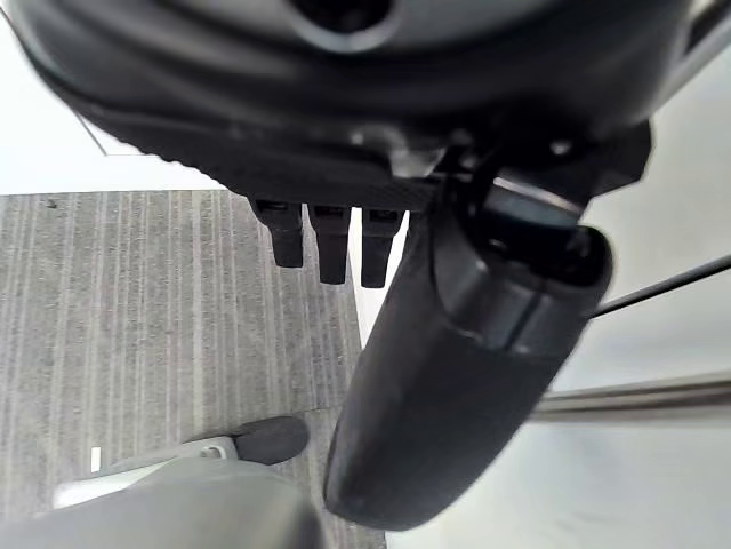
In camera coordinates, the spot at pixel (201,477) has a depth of 22.6 cm.
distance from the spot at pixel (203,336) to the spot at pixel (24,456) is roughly 30.1 cm
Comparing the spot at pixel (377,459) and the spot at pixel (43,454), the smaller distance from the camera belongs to the spot at pixel (377,459).
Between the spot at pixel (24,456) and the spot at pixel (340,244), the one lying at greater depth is the spot at pixel (24,456).
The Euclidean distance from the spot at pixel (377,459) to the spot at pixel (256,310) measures 61.3 cm.
